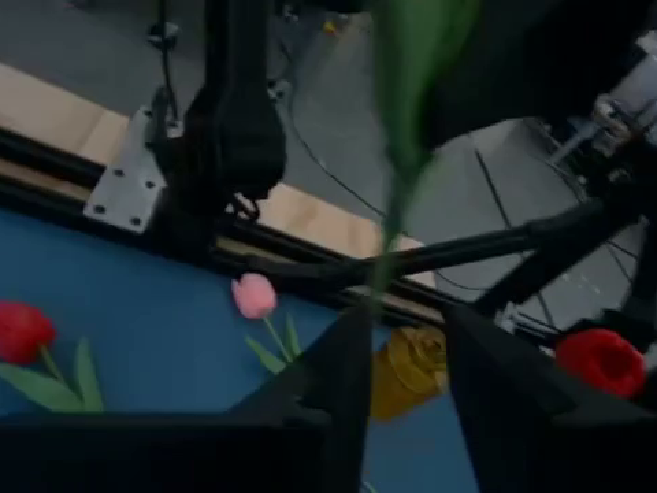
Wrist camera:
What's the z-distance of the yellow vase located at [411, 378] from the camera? 407mm.
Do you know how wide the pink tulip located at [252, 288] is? 37mm.
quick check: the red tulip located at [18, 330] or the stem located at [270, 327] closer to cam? The red tulip.
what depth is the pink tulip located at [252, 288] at 429mm.
